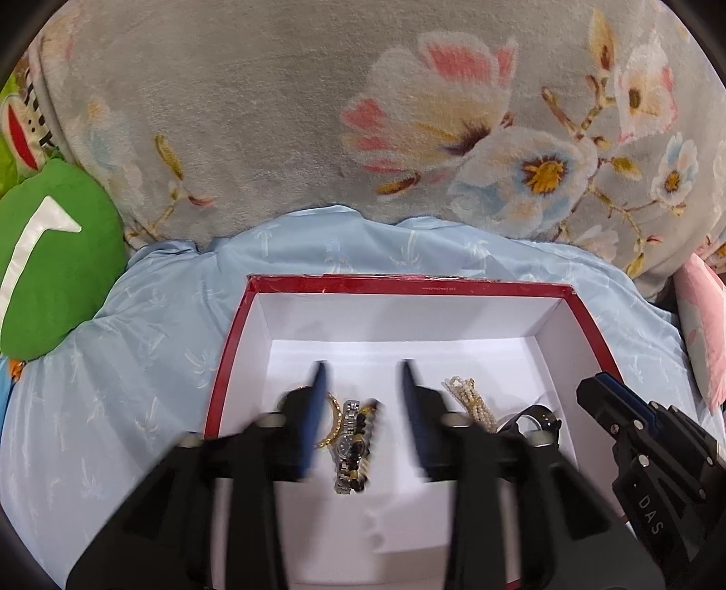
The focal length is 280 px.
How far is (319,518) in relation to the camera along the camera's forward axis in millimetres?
165

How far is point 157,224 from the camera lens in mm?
340

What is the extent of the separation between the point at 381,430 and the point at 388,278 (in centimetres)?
13.2

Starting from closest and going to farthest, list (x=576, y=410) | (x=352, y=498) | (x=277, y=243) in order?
(x=352, y=498), (x=576, y=410), (x=277, y=243)

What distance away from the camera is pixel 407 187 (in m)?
0.322

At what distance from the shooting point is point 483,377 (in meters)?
0.266

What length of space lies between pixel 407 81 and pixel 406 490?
1.193 feet

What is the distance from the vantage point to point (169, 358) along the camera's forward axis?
0.810ft

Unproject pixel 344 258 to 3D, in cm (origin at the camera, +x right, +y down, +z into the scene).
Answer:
(-2.1, -4.1, 31.5)

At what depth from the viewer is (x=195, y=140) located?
0.798ft

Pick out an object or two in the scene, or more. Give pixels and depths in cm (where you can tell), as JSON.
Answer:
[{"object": "red box", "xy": [408, 287], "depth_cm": 23.4}, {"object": "grey flowered blanket", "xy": [317, 135], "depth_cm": 26.3}, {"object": "silver watch", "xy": [348, 446], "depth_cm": 20.4}, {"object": "black watch", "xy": [537, 419], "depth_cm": 21.9}, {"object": "gold bracelet", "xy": [336, 425]}, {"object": "green cushion", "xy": [49, 263]}]

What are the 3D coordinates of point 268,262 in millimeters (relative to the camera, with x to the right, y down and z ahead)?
(-114, -39, 322)

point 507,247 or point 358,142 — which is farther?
point 507,247

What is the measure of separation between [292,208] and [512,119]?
29.4 centimetres

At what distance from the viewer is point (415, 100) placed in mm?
224

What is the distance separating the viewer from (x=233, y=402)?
17.1 centimetres

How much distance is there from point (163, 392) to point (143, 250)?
27.3 cm
